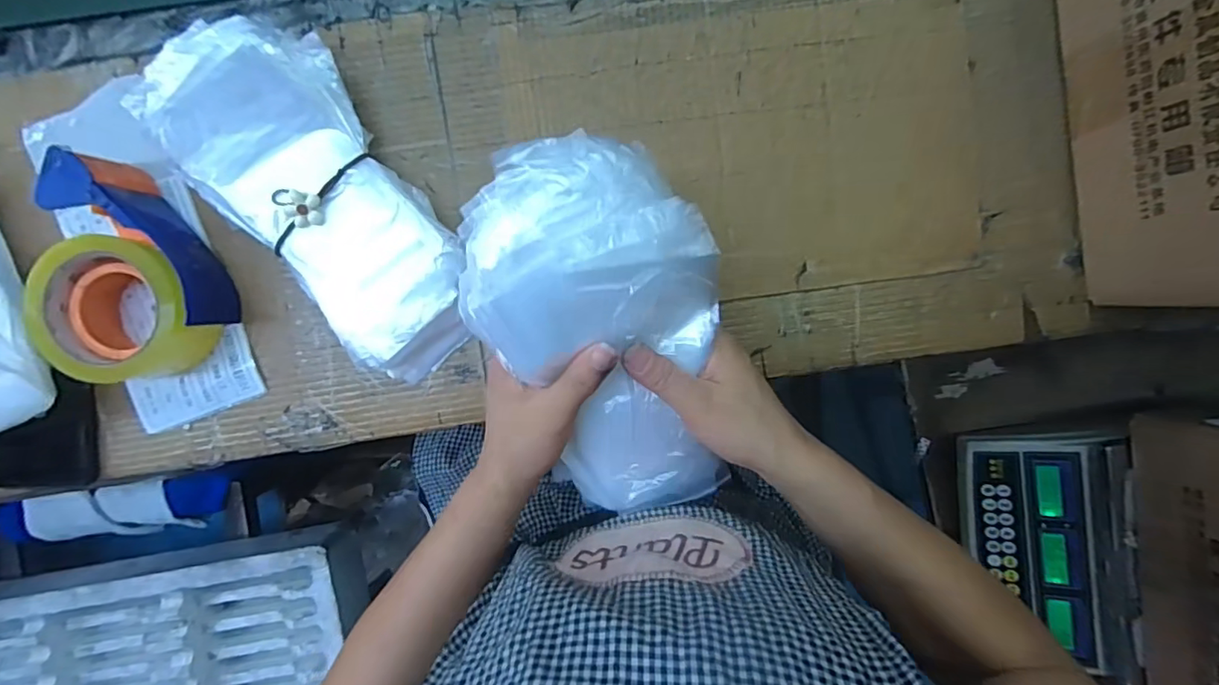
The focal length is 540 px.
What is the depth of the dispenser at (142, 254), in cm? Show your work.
Edges: (109, 160), (109, 384)
Physical size ≈ 16.6 cm
Apparent size = 384 - 160 = 224 px
Depth = focal length × physical size / apparent size = 540 × 16.6 / 224 = 40.0 cm
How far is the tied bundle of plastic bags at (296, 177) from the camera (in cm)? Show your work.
Edges: (185, 30), (455, 350)
Physical size ≈ 31.0 cm
Apparent size = √((455 - 185)² + (350 - 30)²) = 419 px
Depth = focal length × physical size / apparent size = 540 × 31.0 / 419 = 40.0 cm
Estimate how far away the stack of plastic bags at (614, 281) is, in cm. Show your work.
Edges: (591, 133), (591, 503)
Physical size ≈ 22.1 cm
Apparent size = 503 - 133 = 370 px
Depth = focal length × physical size / apparent size = 540 × 22.1 / 370 = 32.3 cm
